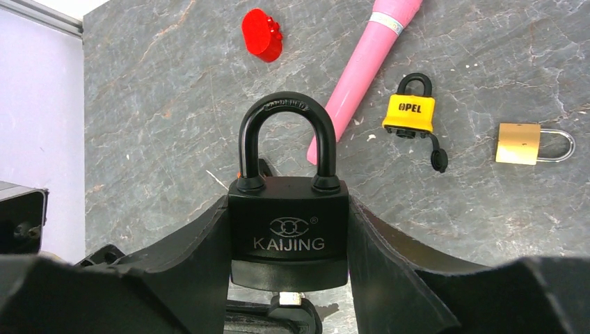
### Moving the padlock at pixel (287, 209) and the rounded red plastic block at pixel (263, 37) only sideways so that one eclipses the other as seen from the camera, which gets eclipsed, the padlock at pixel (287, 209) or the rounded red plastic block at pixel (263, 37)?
The rounded red plastic block.

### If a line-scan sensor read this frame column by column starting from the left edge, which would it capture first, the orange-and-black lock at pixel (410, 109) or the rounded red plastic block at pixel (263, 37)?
The rounded red plastic block.

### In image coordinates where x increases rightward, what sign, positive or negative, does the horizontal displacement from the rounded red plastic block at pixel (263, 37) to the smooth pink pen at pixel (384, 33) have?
Positive.

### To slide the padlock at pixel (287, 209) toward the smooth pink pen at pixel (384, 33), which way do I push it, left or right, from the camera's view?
Right.

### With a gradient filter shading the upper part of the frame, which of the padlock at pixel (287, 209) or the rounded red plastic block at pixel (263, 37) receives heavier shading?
The rounded red plastic block.

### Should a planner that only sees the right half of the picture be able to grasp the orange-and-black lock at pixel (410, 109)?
Yes.

